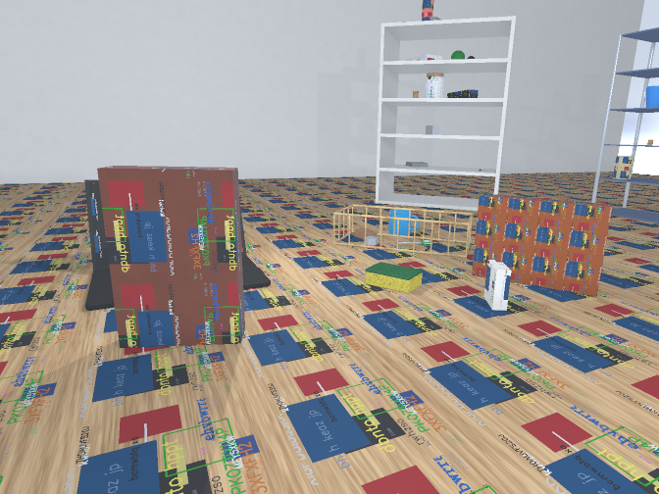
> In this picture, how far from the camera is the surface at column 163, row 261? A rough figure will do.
67 cm
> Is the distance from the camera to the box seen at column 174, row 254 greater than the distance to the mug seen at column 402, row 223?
No
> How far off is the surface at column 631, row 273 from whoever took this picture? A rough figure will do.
107 cm
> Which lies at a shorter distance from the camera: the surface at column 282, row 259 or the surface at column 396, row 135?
The surface at column 282, row 259
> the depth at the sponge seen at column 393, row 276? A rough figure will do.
95 cm
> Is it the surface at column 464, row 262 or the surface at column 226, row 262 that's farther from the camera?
The surface at column 464, row 262
